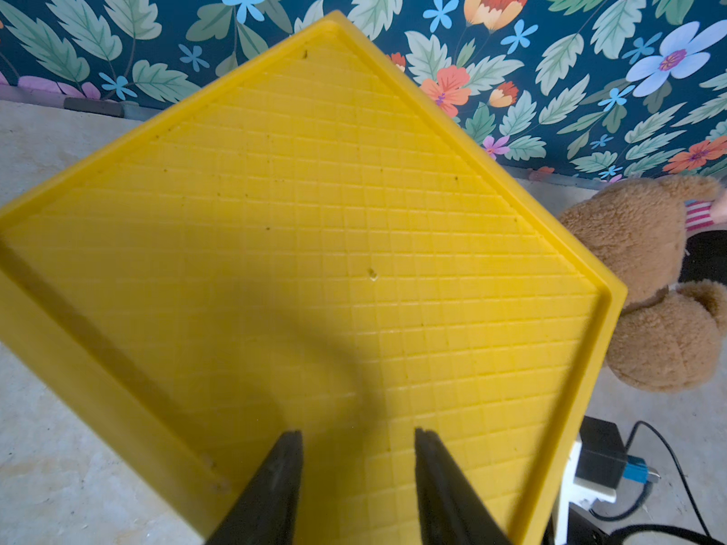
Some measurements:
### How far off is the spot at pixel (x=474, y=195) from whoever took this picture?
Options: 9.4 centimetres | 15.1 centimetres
15.1 centimetres

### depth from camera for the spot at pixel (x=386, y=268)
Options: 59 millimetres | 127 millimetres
127 millimetres

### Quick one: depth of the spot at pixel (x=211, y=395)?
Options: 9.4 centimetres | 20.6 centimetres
9.4 centimetres

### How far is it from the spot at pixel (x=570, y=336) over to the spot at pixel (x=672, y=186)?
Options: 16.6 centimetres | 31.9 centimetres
31.9 centimetres

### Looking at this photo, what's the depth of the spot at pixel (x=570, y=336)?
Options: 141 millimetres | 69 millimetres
141 millimetres

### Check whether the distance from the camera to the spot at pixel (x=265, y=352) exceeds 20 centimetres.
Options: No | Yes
No

